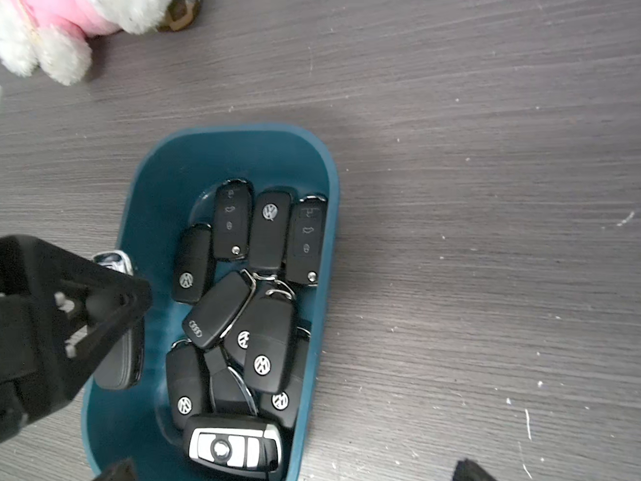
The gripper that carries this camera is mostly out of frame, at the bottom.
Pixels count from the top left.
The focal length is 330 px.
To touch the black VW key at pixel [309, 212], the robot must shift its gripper 0.1 cm to the right, 2.4 cm up and 18.8 cm forward.
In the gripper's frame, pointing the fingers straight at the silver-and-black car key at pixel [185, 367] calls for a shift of 9.8 cm to the left and 8.4 cm down.
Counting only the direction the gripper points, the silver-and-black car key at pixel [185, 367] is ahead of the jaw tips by 14.8 cm.
